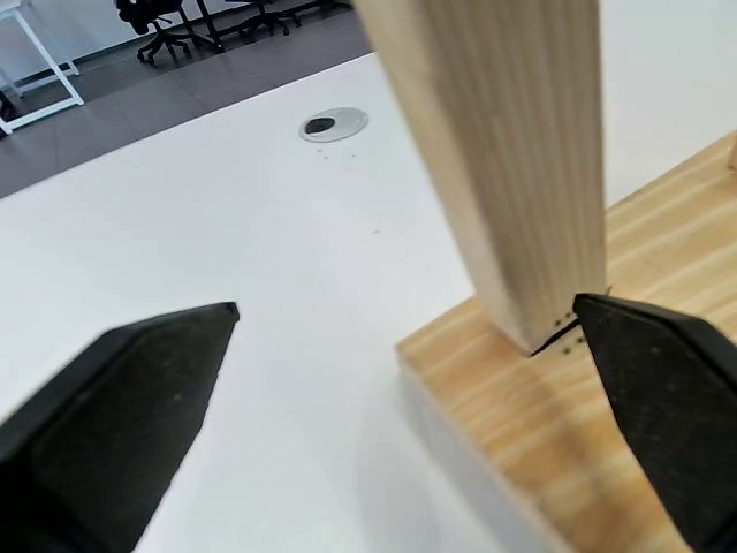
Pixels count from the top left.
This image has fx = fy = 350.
Operator: farther from camera: the spot at (x=46, y=408) or the spot at (x=716, y=28)?
[A] the spot at (x=46, y=408) [B] the spot at (x=716, y=28)
Robot: [B] the spot at (x=716, y=28)
Operator: The spot at (x=51, y=296) closer than the leg at (x=496, y=150)?
[A] Yes [B] No
Robot: [B] No
Operator: Which is the more distant of the spot at (x=115, y=184) and the spot at (x=697, y=307)?
[A] the spot at (x=115, y=184) [B] the spot at (x=697, y=307)
Robot: [A] the spot at (x=115, y=184)
Operator: How far off is the spot at (x=293, y=463) from whoever took this picture?
[A] 21 cm [B] 33 cm [C] 13 cm [D] 51 cm
Robot: [C] 13 cm
Operator: depth of the spot at (x=645, y=290)
[A] 23 cm [B] 14 cm
Robot: [B] 14 cm
